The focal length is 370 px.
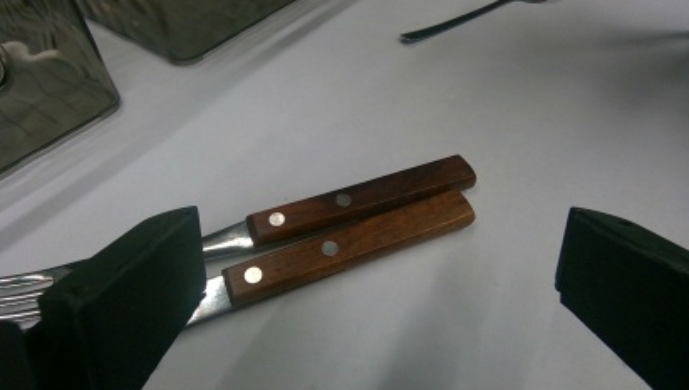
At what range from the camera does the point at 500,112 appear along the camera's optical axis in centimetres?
20.5

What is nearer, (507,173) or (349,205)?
(349,205)

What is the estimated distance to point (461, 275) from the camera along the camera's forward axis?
5.60 inches

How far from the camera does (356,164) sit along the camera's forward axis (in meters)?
0.171

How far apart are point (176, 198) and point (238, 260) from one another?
0.132 ft

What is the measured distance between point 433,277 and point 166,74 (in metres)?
0.170

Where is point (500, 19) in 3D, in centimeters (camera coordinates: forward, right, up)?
(27.3, 11.8, 13.3)

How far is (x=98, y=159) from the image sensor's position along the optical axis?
0.516 feet

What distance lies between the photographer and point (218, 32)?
204mm

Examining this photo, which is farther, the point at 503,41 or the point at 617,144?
the point at 503,41

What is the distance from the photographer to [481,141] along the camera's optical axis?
0.621ft

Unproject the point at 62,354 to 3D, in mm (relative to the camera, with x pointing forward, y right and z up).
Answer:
(52, -40, -23)

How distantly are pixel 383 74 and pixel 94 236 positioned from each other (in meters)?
0.166

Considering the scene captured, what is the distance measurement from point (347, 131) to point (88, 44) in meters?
0.116

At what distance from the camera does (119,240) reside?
7.1 centimetres

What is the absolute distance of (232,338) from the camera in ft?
0.394

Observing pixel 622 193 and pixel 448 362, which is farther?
pixel 622 193

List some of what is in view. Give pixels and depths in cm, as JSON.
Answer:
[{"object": "spoon", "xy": [470, 14], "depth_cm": 26.8}]
